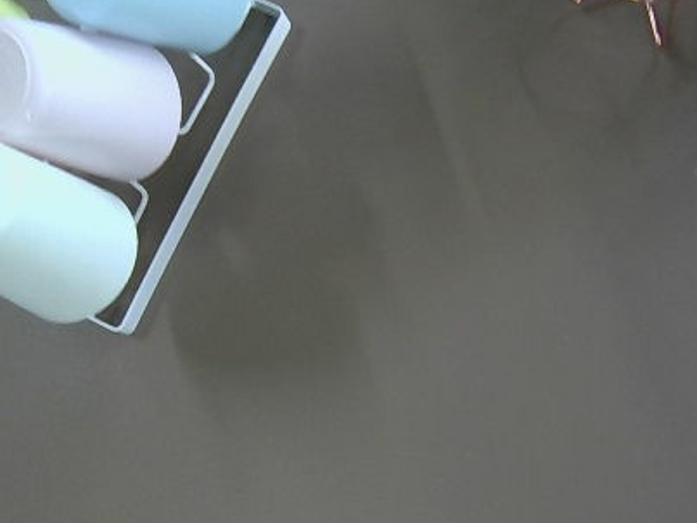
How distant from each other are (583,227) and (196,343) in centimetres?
24.3

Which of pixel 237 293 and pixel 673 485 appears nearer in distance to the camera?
pixel 673 485

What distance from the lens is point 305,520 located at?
0.46 m

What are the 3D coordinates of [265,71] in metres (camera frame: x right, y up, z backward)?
(-0.052, 0.120, -0.533)

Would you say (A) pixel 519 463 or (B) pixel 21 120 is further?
(A) pixel 519 463

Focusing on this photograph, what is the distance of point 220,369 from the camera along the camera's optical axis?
494 mm

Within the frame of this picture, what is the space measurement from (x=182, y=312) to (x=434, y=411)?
0.17 metres

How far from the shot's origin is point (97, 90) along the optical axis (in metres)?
0.38

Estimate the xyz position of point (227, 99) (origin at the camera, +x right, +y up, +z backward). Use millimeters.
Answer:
(-76, 103, -535)

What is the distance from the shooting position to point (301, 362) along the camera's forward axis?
48.1 cm

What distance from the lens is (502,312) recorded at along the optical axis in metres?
0.46

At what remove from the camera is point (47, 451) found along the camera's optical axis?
0.51 m

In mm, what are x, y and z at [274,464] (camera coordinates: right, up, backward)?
(-44, -119, -471)

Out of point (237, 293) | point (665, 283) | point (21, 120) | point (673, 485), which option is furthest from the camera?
point (237, 293)

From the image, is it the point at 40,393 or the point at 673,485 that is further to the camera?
the point at 40,393

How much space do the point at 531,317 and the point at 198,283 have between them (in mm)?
207

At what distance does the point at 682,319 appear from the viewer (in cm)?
42.8

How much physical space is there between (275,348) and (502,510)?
16.4 cm

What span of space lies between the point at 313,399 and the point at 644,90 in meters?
0.27

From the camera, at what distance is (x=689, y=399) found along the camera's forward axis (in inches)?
16.41

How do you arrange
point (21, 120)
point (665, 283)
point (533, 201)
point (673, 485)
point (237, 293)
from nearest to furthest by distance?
point (21, 120) < point (673, 485) < point (665, 283) < point (533, 201) < point (237, 293)

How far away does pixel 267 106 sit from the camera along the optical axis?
52.9 cm
